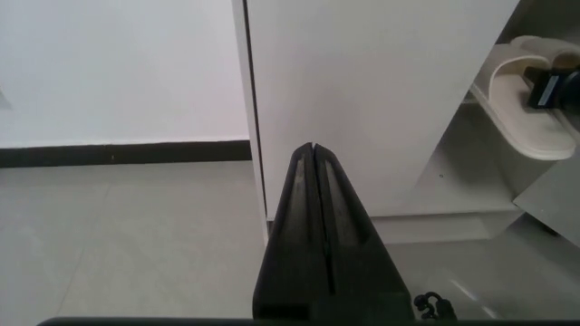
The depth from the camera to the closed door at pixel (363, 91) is thirty-one centimetres.
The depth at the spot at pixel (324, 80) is thirty centimetres.
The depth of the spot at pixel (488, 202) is fifty-three centimetres.
